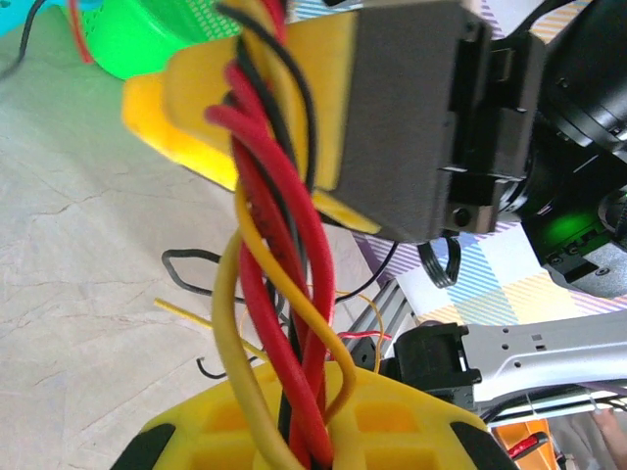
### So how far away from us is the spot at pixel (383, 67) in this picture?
3.0 inches

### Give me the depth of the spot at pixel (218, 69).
3.4 inches

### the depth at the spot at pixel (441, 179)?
3.8 inches

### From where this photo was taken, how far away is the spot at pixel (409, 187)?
3.4 inches

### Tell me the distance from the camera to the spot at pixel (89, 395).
9.4 inches

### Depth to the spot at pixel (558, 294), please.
24.6 inches

